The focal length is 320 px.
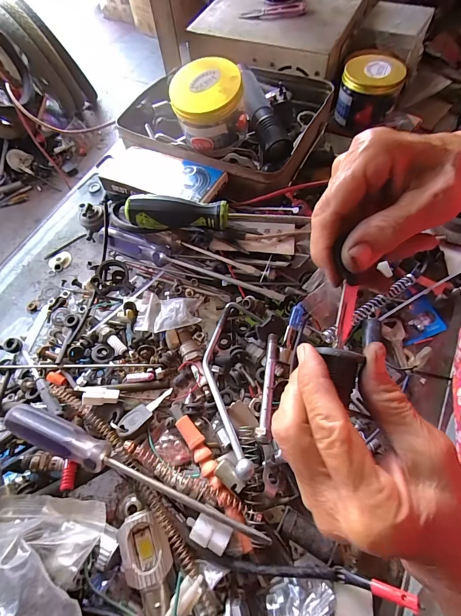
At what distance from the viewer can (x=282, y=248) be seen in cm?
34.6

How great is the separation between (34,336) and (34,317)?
2.3 centimetres

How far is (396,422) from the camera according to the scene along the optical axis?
0.542ft

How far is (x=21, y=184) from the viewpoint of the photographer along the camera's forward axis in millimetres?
1967

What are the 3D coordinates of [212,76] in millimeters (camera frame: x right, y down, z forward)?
(-20, -256, 358)

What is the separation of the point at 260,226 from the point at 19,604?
35.2cm

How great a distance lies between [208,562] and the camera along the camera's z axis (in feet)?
0.799

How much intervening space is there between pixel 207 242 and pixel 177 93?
16.3 centimetres

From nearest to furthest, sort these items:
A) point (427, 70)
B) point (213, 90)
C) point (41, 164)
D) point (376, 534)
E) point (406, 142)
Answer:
point (376, 534), point (406, 142), point (213, 90), point (427, 70), point (41, 164)

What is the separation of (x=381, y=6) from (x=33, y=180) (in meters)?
2.044

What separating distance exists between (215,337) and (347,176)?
0.643 feet

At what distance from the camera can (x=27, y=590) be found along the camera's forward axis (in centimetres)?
19.7

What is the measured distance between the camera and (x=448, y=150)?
180mm

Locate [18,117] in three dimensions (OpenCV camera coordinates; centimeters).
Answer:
(-124.2, -111.6, 190.1)

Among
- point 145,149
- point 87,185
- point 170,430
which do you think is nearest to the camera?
point 170,430

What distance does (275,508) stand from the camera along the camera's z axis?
260mm

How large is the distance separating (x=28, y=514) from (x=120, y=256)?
0.268 meters

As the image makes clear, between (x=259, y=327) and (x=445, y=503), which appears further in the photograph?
(x=259, y=327)

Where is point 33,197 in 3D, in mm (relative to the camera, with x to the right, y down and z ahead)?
(-1161, -652, 1910)

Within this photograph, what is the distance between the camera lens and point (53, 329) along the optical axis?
352mm

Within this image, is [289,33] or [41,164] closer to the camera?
[289,33]

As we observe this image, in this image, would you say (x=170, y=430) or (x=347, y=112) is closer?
(x=170, y=430)

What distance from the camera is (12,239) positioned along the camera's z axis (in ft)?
5.974
